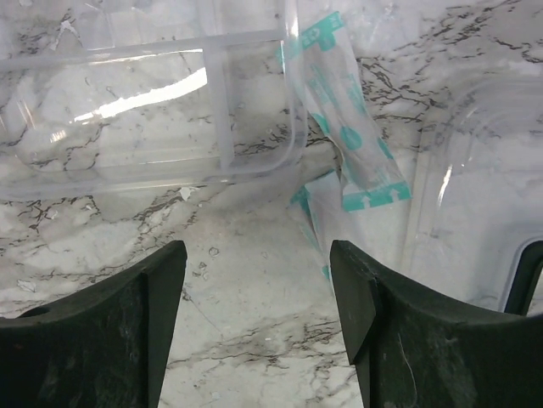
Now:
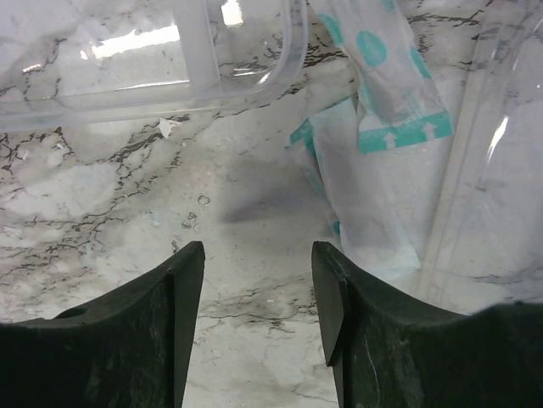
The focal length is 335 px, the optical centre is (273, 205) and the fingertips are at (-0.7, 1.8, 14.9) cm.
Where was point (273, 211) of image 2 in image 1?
[273, 259]
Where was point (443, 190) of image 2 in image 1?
[407, 238]
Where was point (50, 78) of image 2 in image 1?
[90, 153]
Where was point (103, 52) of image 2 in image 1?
[140, 134]
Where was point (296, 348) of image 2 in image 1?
[290, 383]
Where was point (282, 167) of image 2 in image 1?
[282, 222]
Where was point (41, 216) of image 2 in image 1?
[59, 269]
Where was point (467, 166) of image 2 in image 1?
[423, 219]
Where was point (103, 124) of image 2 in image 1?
[130, 189]
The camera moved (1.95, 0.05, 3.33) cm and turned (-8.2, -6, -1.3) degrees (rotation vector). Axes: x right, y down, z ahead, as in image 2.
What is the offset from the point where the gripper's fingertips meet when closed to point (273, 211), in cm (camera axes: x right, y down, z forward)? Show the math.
Match in image 1: (273, 259)
Lens distortion: small
With the camera's turn undone = (273, 259) rotated by (8.2, 6, 1.3) degrees = (307, 211)
Shift in x = 307 - 273 = 34 px
Pixels from centre = 307 - 273 = 34 px
Depth = (focal length * move right - pixels from centre * move ahead) / shift = (335 * 1.95 - 34 * 3.33) / 34 = (653.25 - 113.22) / 34 = 540.03 / 34 = 15.9 cm
Right of the camera = (x - centre x) * depth / focal length = (273 - 273) * 15.9 / 335 = 0.0 cm
Down from the camera = (y - centre y) * depth / focal length = (211 - 205) * 15.9 / 335 = 0.3 cm
From the fingertips = (right, down, depth) - fingertips = (0.0, 0.3, 15.9) - (-0.7, 1.8, 14.9) = (0.7, -1.5, 1.0) cm
Is that point where the fingertips would close? no
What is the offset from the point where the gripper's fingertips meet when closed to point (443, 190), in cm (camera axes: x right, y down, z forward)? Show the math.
Match in image 1: (407, 238)
Lens distortion: small
With the camera's turn undone = (407, 238) rotated by (8.2, 6, 1.3) degrees = (449, 194)
Shift in x = 449 - 443 = 6 px, too small to triangulate
Estimated depth ≈ 14.0 cm
Right of the camera = (x - centre x) * depth / focal length = (443 - 273) * 14.0 / 335 = 7.1 cm
Down from the camera = (y - centre y) * depth / focal length = (190 - 205) * 14.0 / 335 = -0.6 cm
From the fingertips = (right, down, depth) - fingertips = (7.1, -0.6, 14.0) - (-0.7, 1.8, 14.9) = (7.8, -2.4, -0.9) cm
Is that point where the fingertips would close? no
